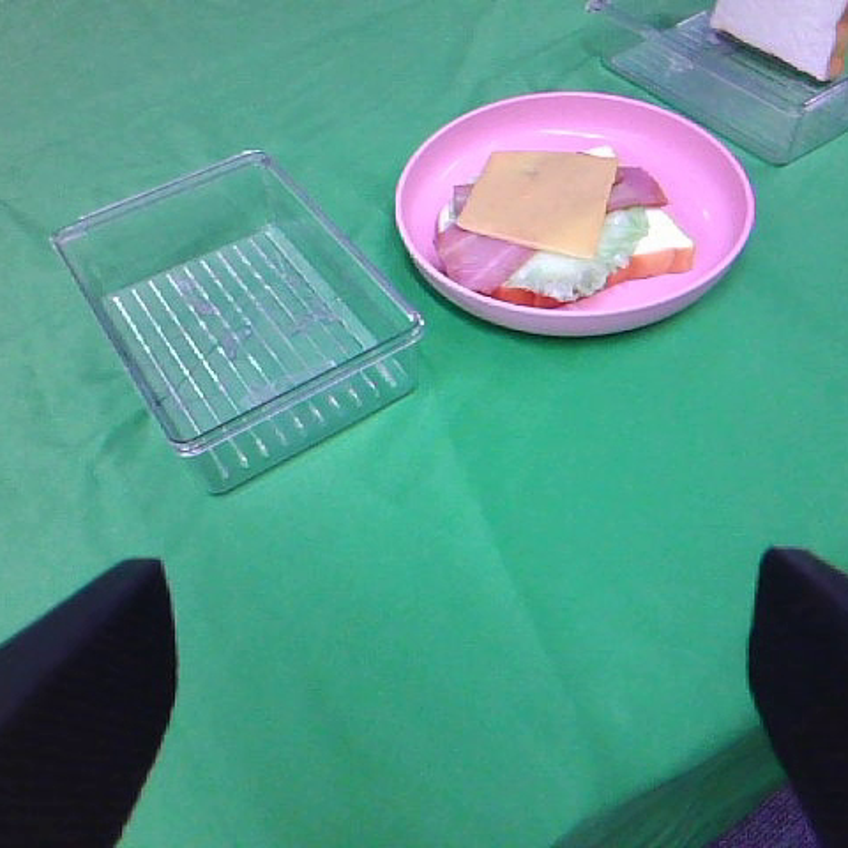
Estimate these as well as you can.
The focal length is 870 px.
[INFO] L/R of the cheese @ x=536, y=198 w.r.t. gripper: right
[INFO] the cheese @ x=536, y=198 along-axis distance ahead of gripper: 42 cm
